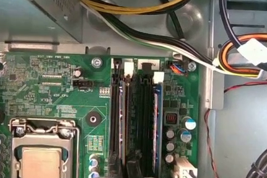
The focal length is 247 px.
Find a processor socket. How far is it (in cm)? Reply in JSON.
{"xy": [40, 166], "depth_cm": 18.4}
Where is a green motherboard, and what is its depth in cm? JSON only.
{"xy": [53, 87], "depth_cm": 19.0}
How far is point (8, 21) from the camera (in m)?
0.108
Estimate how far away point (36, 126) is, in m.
0.187
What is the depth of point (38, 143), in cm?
18.5
